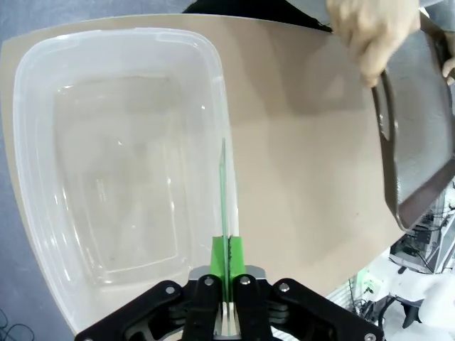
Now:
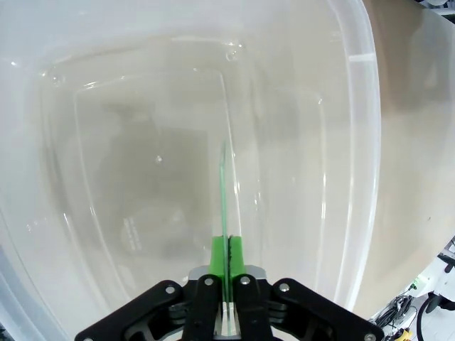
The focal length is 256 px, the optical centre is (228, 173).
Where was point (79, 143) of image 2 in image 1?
[74, 132]
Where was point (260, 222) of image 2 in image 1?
[183, 190]
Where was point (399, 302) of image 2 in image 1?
[357, 306]
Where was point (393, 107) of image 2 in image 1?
[293, 116]
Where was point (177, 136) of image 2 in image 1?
[130, 131]
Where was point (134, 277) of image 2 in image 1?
[99, 224]
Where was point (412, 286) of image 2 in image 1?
[368, 290]
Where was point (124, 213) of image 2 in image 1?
[97, 177]
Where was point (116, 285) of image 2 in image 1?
[87, 230]
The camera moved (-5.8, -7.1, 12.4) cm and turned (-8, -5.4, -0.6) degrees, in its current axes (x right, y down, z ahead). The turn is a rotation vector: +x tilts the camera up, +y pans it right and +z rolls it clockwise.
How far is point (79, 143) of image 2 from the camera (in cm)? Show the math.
In image 1: (74, 132)
Lens distortion: too large to triangulate
Depth by eye ≈ 16.2 cm
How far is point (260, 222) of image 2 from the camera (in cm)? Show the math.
In image 1: (183, 190)
Lens distortion: small
Corrected for the turn = (183, 190) rotated by (8, 5.4, 0.6) degrees = (208, 154)
Parallax in y = 154 − 222 = -68 px
Pixels from centre = 154 − 173 = -19 px
Depth = (focal length × move down − pixels from centre × move ahead) ÷ parallax = (256 × (-7.1) − (-19) × 12.4) ÷ (-68) = (-1817.6 − (-235.6)) ÷ (-68) = -1582 ÷ (-68) = 23.3 cm
